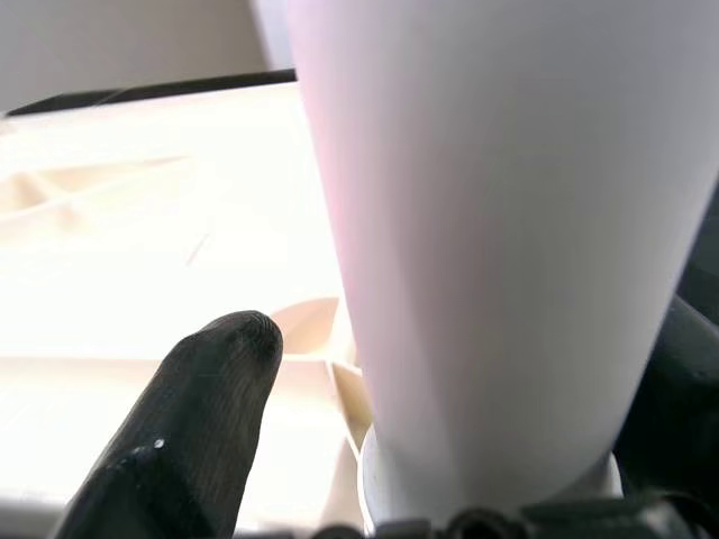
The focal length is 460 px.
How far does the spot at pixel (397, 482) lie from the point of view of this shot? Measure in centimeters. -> approximately 7.9 cm
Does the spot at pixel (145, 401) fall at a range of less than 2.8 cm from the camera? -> no
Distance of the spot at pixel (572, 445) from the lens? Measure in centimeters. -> approximately 6.2 cm
